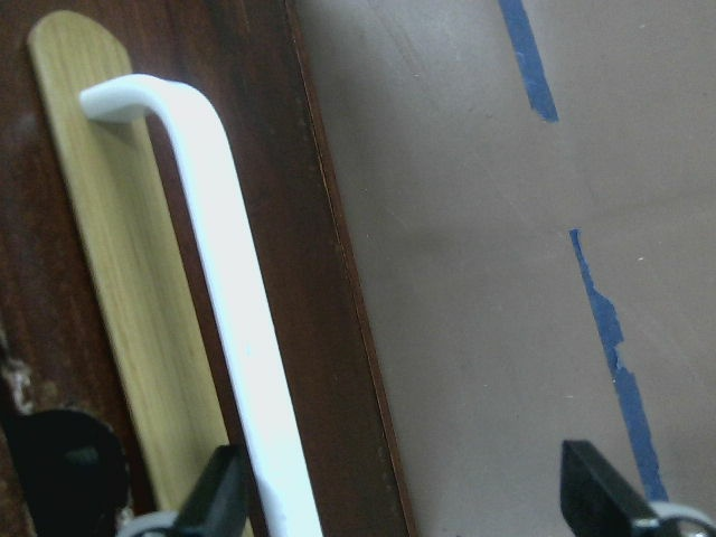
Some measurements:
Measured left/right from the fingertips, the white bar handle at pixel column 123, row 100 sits 7.5 cm left.
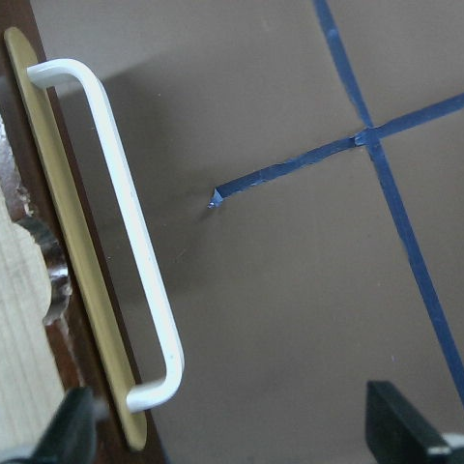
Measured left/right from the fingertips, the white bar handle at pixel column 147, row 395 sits 3.4 cm left.
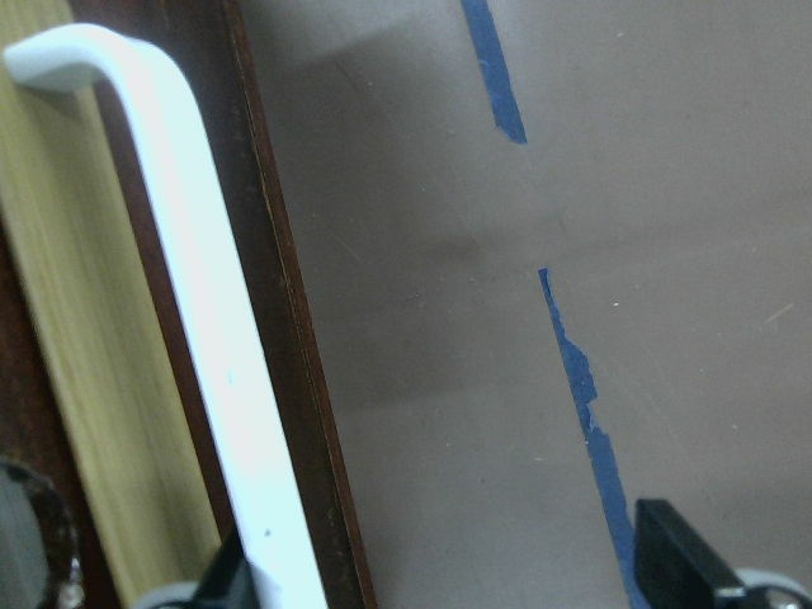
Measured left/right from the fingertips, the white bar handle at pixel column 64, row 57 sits 8.4 cm left.
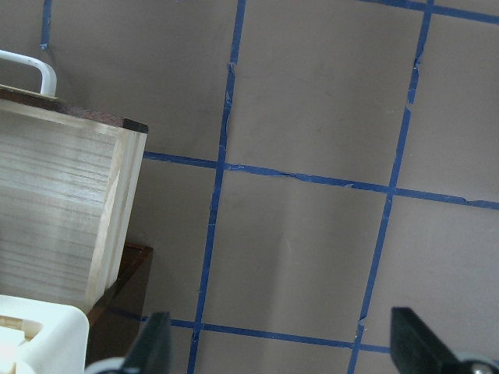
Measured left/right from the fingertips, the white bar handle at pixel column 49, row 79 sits 20.0 cm left.
